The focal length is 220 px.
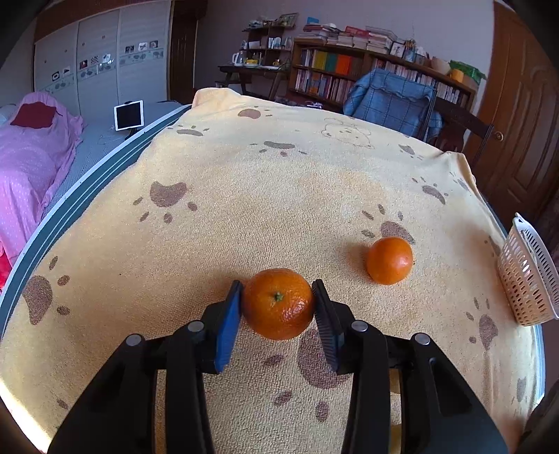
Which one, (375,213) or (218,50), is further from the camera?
(218,50)

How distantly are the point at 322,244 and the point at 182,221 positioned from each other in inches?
4.79

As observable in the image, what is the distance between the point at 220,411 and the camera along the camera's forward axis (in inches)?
3.29

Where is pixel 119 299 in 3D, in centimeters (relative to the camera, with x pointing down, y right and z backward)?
(4.8, -11.2, -11.6)

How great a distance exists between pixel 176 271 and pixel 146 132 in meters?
0.330

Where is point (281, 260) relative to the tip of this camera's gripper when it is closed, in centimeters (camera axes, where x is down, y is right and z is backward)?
(-1.2, 0.3, -3.1)

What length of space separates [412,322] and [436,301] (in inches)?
1.60

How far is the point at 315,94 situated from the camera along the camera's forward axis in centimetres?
166.4

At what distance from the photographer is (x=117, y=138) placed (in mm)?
1046

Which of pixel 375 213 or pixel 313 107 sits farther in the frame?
pixel 313 107

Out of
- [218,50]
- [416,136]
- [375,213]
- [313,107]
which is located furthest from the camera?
[218,50]

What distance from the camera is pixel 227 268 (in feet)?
0.492

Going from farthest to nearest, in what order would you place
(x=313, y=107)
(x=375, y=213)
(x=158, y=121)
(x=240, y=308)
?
(x=313, y=107) → (x=158, y=121) → (x=375, y=213) → (x=240, y=308)

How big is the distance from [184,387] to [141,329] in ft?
0.285

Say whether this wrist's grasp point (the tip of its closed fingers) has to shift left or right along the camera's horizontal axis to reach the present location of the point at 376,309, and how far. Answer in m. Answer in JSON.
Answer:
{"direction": "right", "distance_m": 0.074}

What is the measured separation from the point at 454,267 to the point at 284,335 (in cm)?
20.7

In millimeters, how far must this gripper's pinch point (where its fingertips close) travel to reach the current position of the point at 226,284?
37

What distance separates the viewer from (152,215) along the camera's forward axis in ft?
0.565

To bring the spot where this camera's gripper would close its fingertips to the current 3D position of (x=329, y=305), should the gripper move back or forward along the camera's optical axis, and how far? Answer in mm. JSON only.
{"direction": "back", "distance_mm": 36}

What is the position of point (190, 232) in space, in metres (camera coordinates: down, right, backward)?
(0.002, -0.072, -0.167)

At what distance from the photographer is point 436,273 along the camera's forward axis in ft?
0.554

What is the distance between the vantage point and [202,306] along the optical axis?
128 mm

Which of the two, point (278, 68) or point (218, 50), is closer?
point (278, 68)

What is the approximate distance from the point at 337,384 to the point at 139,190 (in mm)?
241

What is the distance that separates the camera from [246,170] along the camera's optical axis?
0.741 feet

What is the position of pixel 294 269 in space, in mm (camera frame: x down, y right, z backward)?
(28, 13, -157)

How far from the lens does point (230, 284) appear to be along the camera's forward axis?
142 mm
